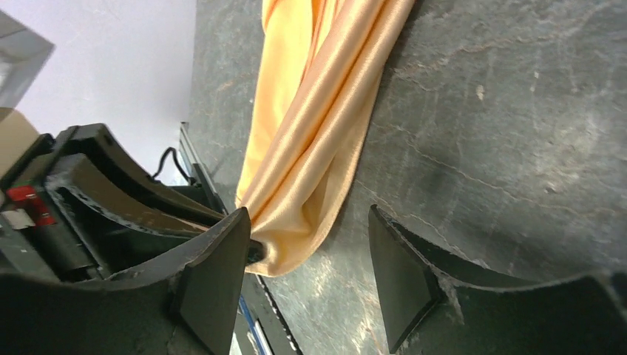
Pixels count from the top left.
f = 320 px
Is the cloth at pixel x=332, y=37 within a radius of 0.038 meters around the gripper fingertips? Nope
